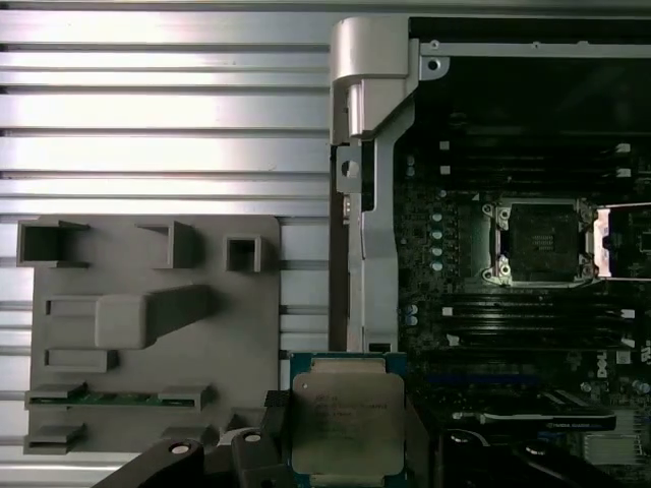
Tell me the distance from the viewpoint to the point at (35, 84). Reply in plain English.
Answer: Looks like 0.371m.
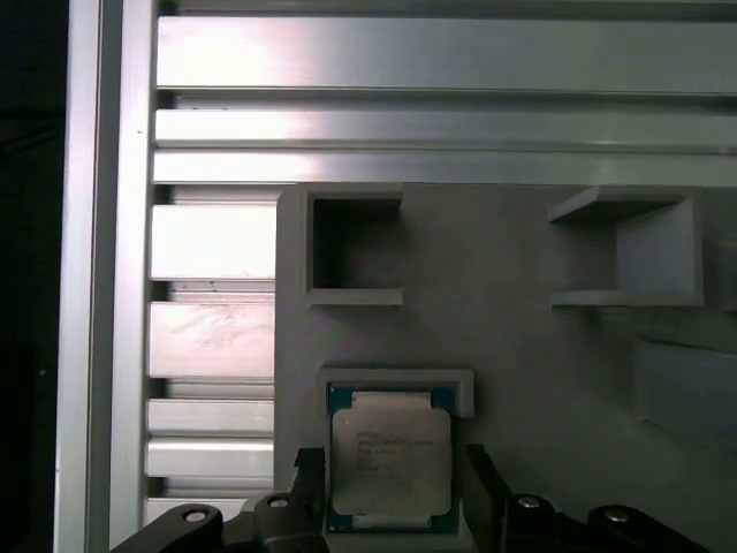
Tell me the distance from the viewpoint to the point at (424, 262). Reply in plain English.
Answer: Looks like 0.180m.
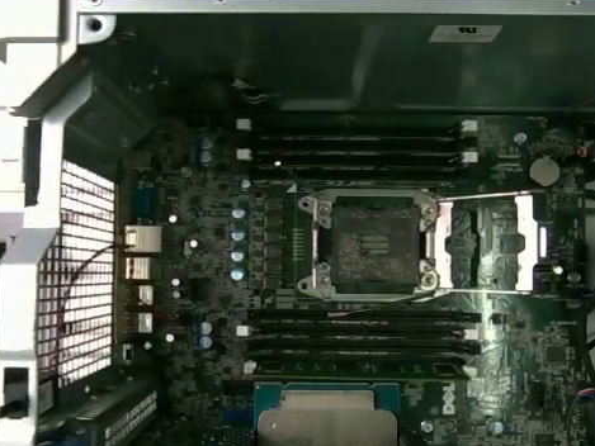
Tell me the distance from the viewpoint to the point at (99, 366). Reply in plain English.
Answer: Looks like 0.281m.
